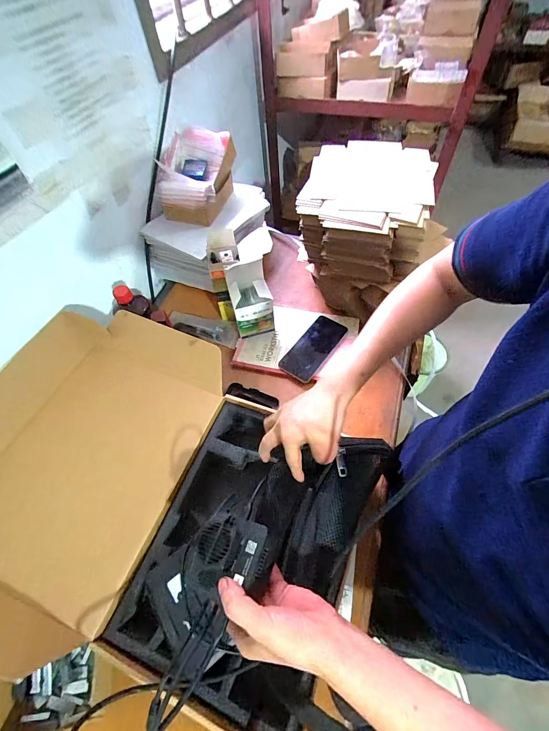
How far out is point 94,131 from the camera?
0.571 m

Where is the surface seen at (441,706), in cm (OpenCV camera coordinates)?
(13.2, 26.8, 25.4)

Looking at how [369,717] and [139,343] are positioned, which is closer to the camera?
[369,717]

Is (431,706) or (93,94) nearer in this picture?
(431,706)

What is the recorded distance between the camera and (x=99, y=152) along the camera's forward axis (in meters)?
0.594

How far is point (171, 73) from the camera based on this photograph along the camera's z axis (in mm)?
714

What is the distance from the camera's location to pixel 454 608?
38.1 centimetres

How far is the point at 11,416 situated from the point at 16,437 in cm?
3.6

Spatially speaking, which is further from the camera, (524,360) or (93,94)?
(93,94)

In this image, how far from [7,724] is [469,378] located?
1.852 meters

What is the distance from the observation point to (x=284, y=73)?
979 mm

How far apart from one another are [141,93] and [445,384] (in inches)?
65.26

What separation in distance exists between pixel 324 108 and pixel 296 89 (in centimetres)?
10.2

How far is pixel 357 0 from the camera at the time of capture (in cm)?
107.6

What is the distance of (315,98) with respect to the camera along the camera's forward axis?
1029mm

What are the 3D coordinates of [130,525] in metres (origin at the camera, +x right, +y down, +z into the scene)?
(-0.217, 0.241, 0.487)

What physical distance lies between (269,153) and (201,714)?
1542 mm

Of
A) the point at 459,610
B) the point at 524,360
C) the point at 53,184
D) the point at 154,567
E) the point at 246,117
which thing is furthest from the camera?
the point at 246,117

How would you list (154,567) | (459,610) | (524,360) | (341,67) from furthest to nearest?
(341,67)
(154,567)
(459,610)
(524,360)

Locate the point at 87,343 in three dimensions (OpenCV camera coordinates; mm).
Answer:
(-320, -37, 552)

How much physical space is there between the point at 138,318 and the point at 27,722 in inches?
21.64

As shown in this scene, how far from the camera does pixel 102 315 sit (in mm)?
696

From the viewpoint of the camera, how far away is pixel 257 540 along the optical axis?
0.332 meters
